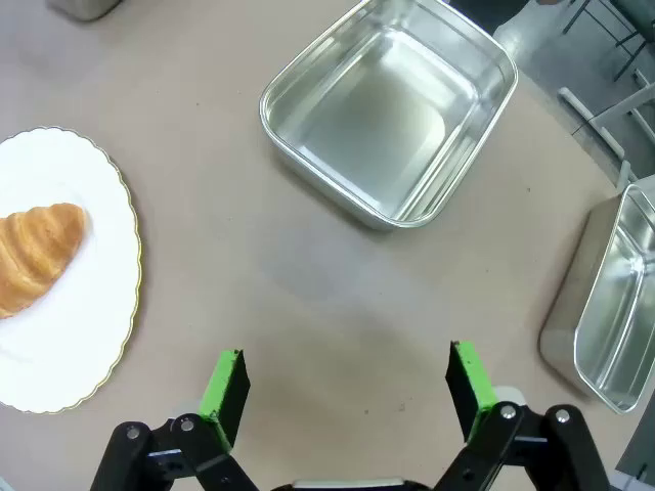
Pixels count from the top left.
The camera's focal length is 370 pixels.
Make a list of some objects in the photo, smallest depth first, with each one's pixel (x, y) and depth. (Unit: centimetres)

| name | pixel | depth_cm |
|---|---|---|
| croissant | [37, 244] | 19.9 |
| white plate | [56, 352] | 20.9 |
| rectangular metal tray | [386, 113] | 27.3 |
| rectangular metal tray | [599, 330] | 28.0 |

